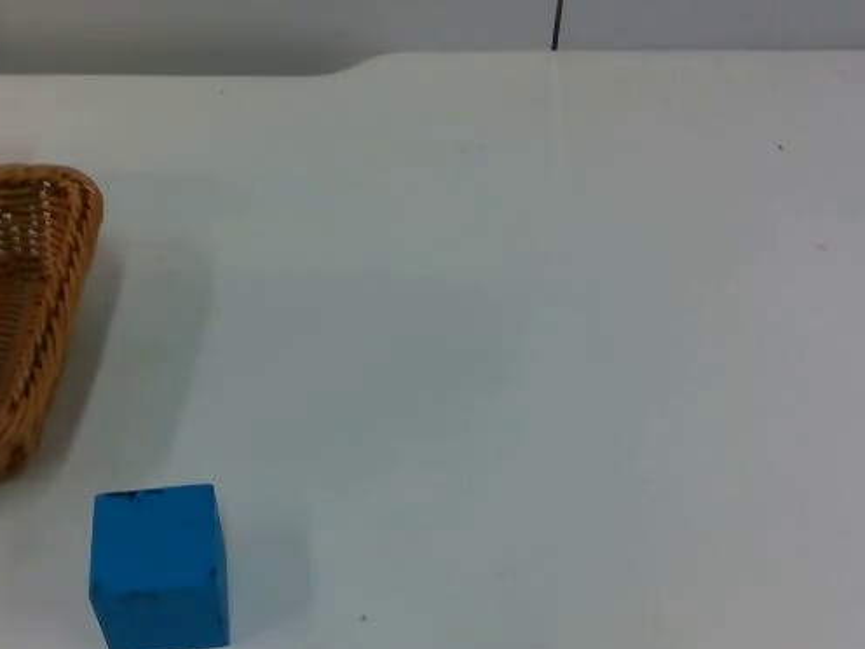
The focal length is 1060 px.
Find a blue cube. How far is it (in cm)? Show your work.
Position in the image: (157, 548)
Edges: (91, 577), (223, 564)
Apparent size = √((223 − 91)² + (577 − 564)²) = 133 px
Physical size ≈ 5.0 cm
Depth = focal length × physical size ÷ apparent size = 1060 × 5.0 ÷ 133 = 39.8 cm
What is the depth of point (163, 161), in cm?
66.8
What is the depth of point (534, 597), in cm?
44.1
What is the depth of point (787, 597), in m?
0.433
